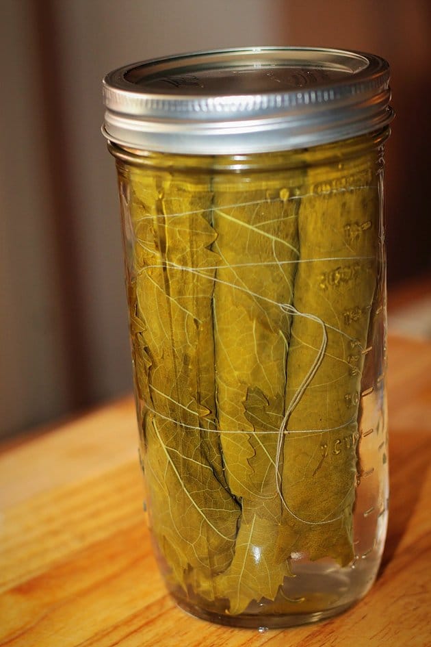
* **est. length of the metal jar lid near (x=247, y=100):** 8.7 centimeters
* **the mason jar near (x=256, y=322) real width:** 8.2 centimeters
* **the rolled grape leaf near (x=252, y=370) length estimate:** 13.9 centimeters
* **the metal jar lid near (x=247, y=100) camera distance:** 39.8 centimeters
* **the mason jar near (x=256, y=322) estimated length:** 18.9 centimeters
